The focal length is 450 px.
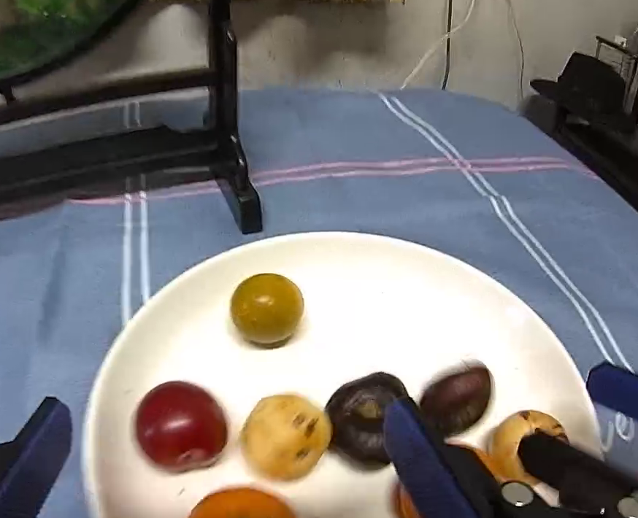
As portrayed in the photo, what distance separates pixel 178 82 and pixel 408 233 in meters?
0.213

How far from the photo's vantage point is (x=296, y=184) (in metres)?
0.383

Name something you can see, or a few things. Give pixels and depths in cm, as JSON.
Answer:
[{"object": "pale speckled fruit", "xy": [287, 437], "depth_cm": 17.4}]

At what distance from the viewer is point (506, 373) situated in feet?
0.804

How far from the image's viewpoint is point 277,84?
1006mm

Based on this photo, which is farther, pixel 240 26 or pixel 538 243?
pixel 240 26

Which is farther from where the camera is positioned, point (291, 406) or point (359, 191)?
point (359, 191)

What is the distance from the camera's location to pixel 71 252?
0.294m

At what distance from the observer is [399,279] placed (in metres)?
0.284

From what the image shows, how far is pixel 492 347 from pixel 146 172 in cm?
29.3

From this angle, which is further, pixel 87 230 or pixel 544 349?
pixel 87 230

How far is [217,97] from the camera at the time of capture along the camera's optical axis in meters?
0.337

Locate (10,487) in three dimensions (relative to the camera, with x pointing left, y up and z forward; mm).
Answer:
(58, -45, 63)

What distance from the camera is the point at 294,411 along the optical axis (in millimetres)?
180

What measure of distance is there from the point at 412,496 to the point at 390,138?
1.336 feet

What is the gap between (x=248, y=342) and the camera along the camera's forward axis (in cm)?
24.8

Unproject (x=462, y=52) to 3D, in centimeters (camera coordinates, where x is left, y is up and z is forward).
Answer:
(-40.8, 54.8, 107.9)

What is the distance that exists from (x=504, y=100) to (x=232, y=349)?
1249 millimetres
